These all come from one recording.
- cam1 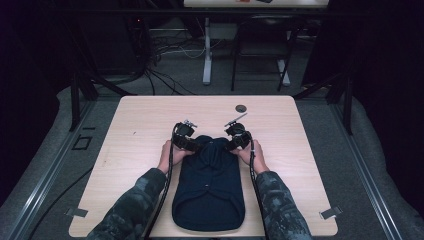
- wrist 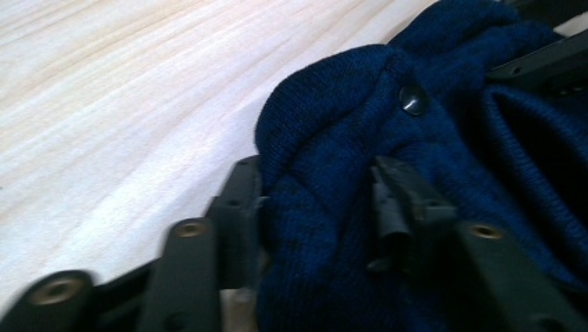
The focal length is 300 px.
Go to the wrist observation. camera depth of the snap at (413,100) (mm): 100
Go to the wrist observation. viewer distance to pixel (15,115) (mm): 111
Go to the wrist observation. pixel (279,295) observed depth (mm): 79
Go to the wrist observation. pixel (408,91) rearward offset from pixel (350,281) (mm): 21
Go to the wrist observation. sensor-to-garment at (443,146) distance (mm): 99
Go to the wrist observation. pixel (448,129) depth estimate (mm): 101
